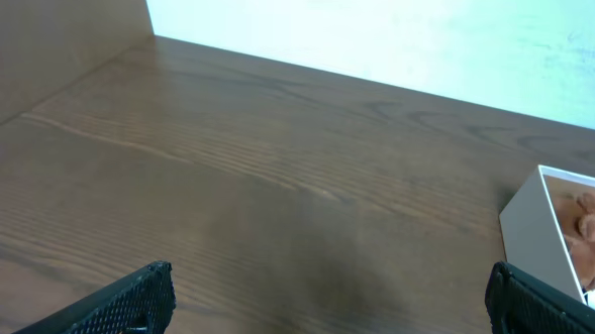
Q: In the approach direction, what's the distance between the fingertips and the brown plush toy @ (582, 212)? Measure in inches. Reply in plain English.
A: Still 8.9 inches.
Q: For alignment with the brown plush toy @ (582, 212), would you move the gripper left or right? Reply in plain English.
A: Right, as far as I can tell.
